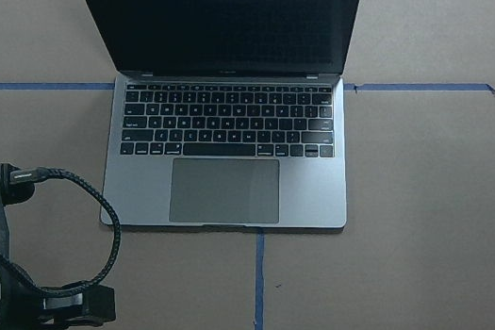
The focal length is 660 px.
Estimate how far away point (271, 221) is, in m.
0.823
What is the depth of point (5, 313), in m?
0.453
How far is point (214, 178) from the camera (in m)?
0.836
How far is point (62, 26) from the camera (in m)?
0.931
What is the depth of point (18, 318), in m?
0.465
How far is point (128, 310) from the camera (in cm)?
79.1
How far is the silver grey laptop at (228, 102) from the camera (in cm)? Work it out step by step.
Real size ≈ 31.3 cm
Endpoints: (112, 102), (345, 102)
Size in the image = 345 − 112 = 233 px
Depth = focal length × real size ÷ size in the image = 660 × 31.3 ÷ 233 = 88.7 cm
